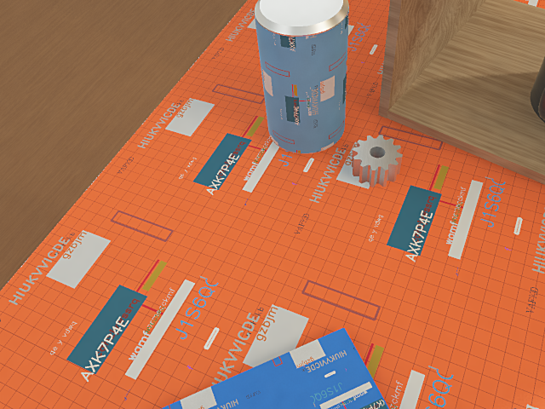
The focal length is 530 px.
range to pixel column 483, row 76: 46.6 centimetres
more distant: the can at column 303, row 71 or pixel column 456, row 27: Pixel column 456, row 27
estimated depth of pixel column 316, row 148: 43.2 centimetres
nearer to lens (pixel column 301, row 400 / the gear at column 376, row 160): Pixel column 301, row 400
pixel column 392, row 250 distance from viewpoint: 37.7 centimetres
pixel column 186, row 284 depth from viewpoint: 37.4 centimetres
